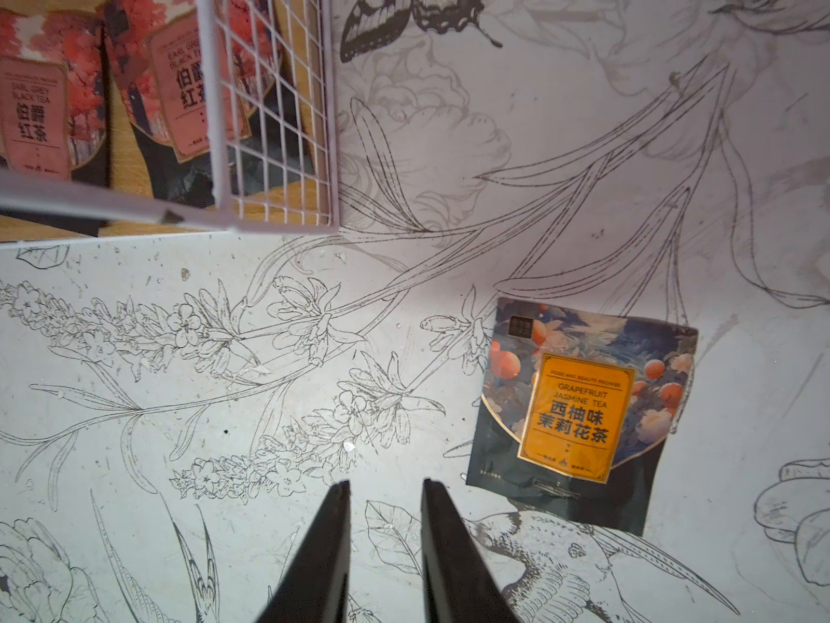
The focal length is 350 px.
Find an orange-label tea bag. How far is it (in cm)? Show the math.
Pixel: (582, 392)
Edges: (562, 473), (590, 361)
Apparent span = √((590 - 562)² + (473 - 361)²) = 115 px
Real span ≈ 5.0 cm
Distance from the camera = focal length · real span / apparent span = 350 · 5.0 / 115 = 15.2 cm
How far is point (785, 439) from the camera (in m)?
0.144
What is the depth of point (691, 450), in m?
0.152
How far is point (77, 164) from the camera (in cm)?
17.0
